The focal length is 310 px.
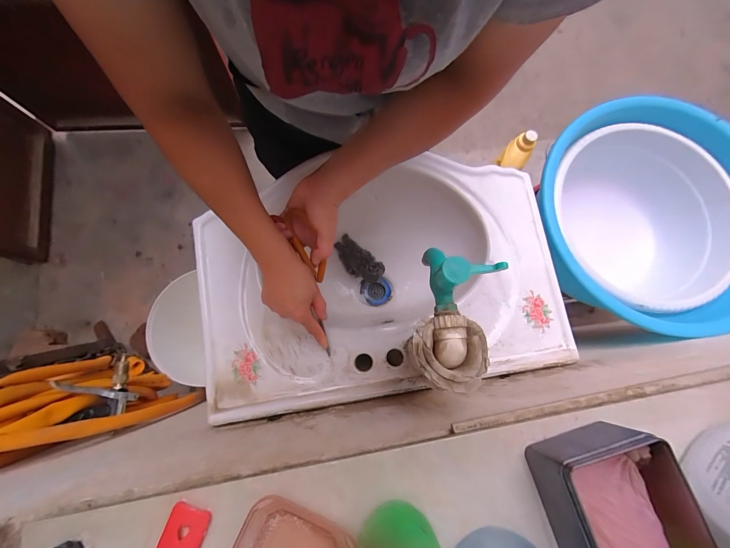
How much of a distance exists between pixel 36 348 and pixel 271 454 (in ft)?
4.747

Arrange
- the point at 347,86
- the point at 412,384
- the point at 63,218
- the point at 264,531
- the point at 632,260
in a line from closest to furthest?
the point at 264,531
the point at 347,86
the point at 412,384
the point at 632,260
the point at 63,218

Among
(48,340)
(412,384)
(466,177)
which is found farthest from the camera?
(48,340)

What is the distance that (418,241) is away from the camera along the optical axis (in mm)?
623

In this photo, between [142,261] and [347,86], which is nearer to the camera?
[347,86]

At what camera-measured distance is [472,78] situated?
0.336m

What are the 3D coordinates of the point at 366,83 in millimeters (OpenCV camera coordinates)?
(1, -175, 286)

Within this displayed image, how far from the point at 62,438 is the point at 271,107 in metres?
0.605

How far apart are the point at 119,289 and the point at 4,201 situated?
1.716 feet

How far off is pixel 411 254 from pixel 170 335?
0.661 metres

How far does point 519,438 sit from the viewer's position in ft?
0.925

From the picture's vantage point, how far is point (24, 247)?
4.133 feet

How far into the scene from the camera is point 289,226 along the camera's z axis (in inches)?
17.44

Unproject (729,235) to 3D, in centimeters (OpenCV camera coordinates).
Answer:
(73.8, -7.7, 63.2)

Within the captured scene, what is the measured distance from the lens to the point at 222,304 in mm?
508

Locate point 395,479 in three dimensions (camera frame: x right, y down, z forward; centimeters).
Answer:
(2.6, 17.6, 26.8)

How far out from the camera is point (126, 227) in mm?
1372

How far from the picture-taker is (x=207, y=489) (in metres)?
0.265

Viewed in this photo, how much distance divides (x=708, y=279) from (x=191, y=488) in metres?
0.927

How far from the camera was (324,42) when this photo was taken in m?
0.246

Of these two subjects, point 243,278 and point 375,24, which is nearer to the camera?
point 375,24

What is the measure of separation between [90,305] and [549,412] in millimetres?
1632

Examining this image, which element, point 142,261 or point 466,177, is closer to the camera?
point 466,177
